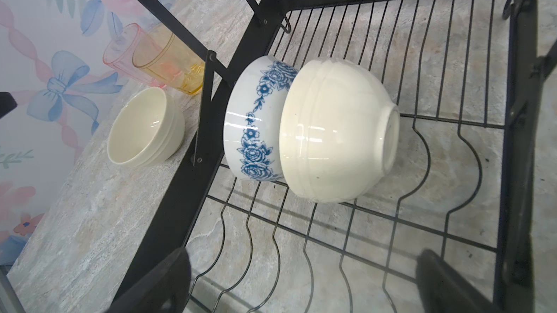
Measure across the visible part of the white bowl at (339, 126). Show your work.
Real size ≈ 9.5 cm
Opposite edges: (337, 201), (341, 61)
Size in pixels = √((341 − 337)² + (201 − 61)²) = 140 px
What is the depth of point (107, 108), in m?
0.58
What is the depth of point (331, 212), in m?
0.24
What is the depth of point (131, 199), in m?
0.37
